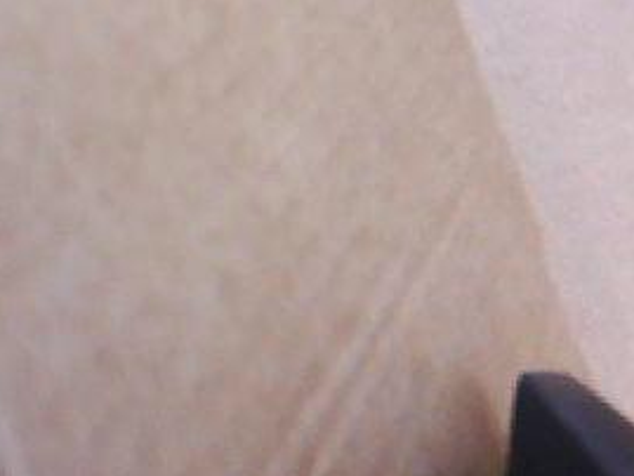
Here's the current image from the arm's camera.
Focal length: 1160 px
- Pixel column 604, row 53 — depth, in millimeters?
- It's 174mm away.
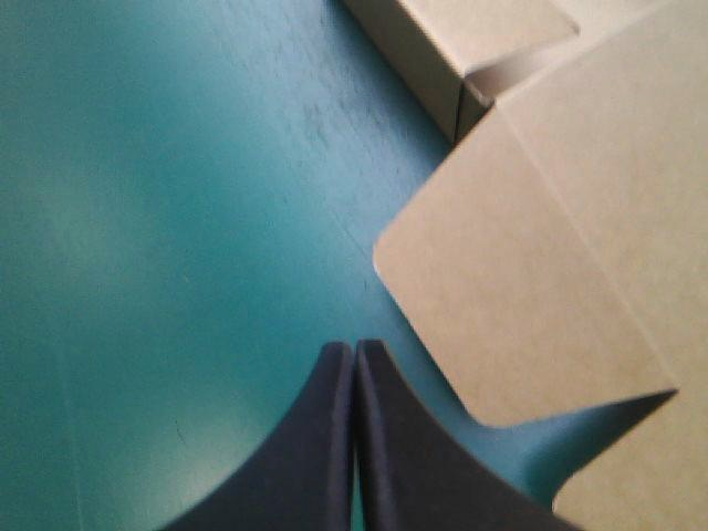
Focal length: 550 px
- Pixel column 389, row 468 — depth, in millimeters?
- It's 71mm away.
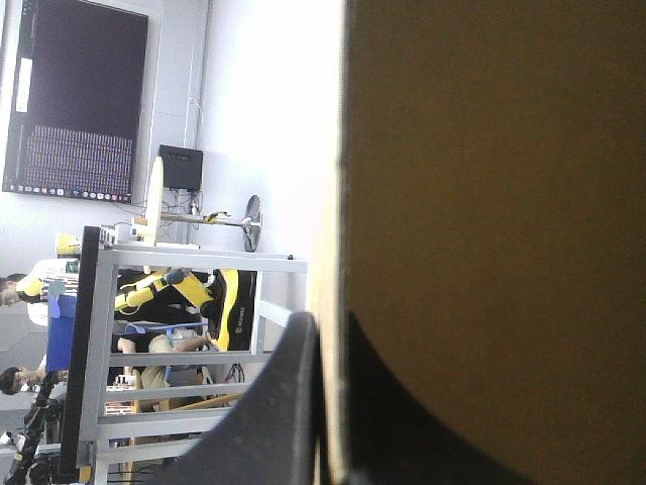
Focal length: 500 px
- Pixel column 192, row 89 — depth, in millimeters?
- It's 5305mm away.
